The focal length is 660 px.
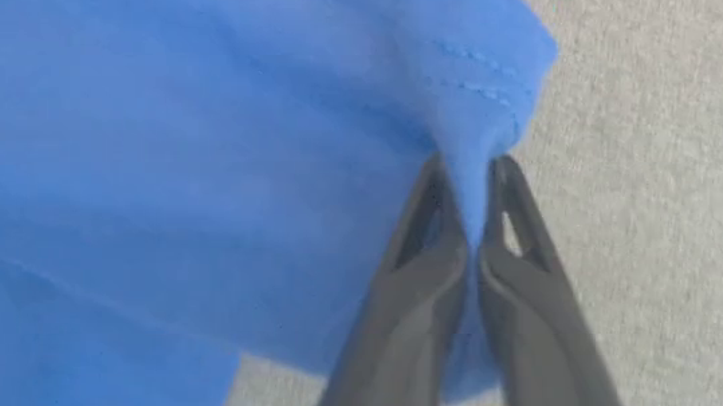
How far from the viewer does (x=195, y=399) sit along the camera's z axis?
0.634 ft

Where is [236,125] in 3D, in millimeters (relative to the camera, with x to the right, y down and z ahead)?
(-33, -22, 186)

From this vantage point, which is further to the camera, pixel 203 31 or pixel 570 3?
pixel 570 3

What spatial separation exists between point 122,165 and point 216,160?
0.078 feet

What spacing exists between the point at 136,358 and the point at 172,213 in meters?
0.042

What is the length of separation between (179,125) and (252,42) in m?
0.030

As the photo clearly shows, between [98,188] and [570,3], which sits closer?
[98,188]

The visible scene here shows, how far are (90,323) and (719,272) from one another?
187 mm

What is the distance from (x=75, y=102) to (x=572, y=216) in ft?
0.486

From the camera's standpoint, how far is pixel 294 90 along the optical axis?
18.7 centimetres

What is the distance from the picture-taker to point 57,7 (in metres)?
0.194

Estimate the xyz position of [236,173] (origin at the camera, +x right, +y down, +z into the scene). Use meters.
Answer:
(-0.032, -0.008, 0.181)

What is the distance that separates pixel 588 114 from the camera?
0.207 meters

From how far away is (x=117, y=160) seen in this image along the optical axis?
0.183 metres

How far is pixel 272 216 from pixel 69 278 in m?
0.056

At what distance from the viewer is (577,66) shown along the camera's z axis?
0.208m

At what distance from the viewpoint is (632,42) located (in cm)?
21.1

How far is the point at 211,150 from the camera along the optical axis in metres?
0.184

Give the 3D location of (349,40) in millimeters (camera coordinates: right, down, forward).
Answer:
(-3, -45, 182)

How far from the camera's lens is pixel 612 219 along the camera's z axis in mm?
205

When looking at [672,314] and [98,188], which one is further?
[672,314]
